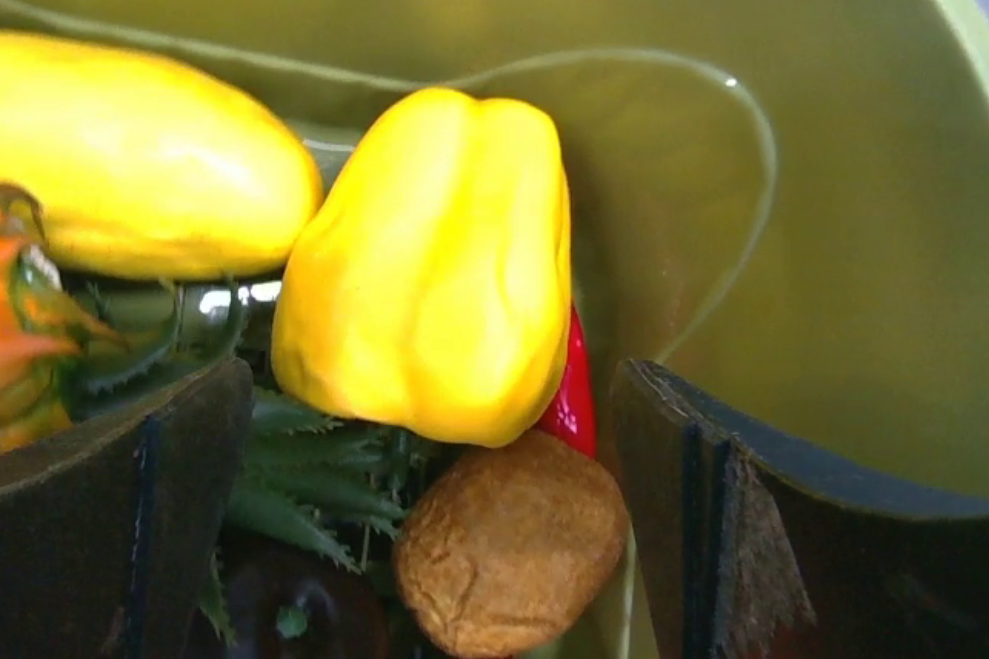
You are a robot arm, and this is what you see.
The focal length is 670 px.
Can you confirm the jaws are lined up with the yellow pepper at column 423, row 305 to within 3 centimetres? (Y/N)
Y.
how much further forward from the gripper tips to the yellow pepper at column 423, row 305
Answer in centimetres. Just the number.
0.6
